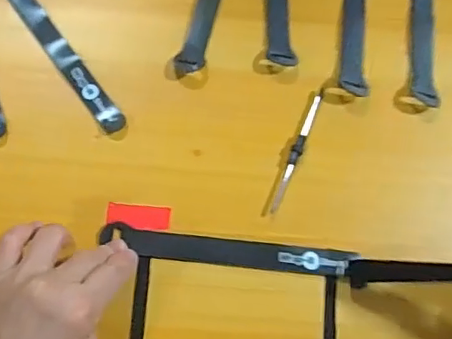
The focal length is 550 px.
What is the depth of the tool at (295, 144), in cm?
43.8
